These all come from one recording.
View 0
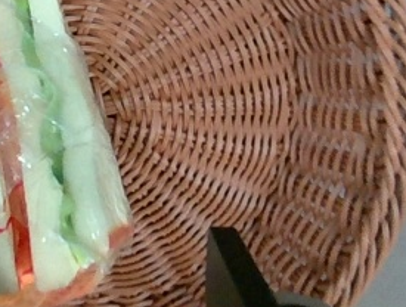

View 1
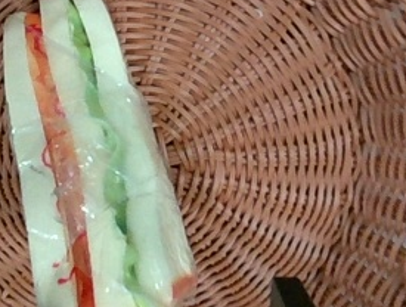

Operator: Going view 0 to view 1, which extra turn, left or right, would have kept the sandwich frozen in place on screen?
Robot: Right
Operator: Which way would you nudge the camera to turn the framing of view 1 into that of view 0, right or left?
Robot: Right
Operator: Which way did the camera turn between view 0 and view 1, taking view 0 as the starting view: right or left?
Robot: Left
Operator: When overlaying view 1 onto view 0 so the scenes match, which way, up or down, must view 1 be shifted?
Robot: Up
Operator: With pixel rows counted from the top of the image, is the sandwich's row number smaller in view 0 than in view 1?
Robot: Yes
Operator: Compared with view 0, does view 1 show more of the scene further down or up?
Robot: Up
